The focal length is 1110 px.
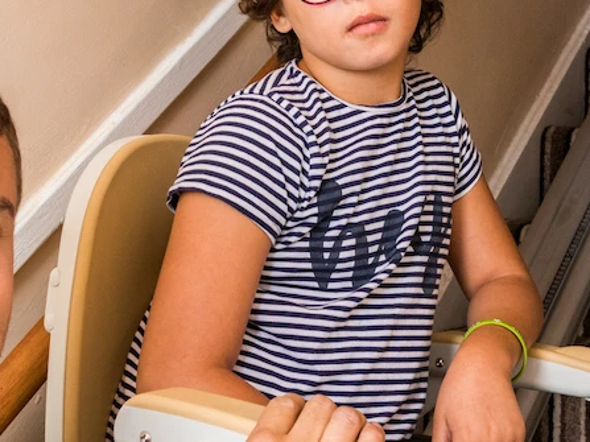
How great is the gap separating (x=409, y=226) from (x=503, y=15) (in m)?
1.27

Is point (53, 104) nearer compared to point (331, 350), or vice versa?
point (331, 350)

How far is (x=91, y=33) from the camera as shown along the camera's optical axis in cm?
159

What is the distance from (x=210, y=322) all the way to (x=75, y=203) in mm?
209

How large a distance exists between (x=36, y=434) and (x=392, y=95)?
66 centimetres

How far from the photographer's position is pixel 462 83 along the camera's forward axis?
93.1 inches

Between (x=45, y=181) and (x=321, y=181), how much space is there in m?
0.43

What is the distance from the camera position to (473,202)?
154 centimetres

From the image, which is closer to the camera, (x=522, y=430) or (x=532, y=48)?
(x=522, y=430)

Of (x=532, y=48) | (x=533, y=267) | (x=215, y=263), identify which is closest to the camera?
(x=215, y=263)

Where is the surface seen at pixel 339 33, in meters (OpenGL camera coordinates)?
(0.05, 0.22, -1.34)

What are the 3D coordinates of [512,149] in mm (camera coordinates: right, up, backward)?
(496, 159, -2552)

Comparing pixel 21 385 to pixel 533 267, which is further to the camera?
pixel 533 267

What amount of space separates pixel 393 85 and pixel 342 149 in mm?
145

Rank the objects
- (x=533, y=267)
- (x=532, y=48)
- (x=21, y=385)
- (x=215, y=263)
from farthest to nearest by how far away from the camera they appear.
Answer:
(x=532, y=48) → (x=533, y=267) → (x=21, y=385) → (x=215, y=263)

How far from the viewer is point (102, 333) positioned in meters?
1.24

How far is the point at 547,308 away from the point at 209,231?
0.98m

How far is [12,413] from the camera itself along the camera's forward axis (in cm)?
135

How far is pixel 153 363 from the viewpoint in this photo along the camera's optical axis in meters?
1.13

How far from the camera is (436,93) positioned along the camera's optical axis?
1512mm

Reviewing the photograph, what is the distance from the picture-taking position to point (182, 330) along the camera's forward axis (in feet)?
3.73

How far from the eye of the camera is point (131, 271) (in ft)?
4.20

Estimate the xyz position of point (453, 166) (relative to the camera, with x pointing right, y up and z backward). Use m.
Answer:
(0.21, 0.07, -1.48)
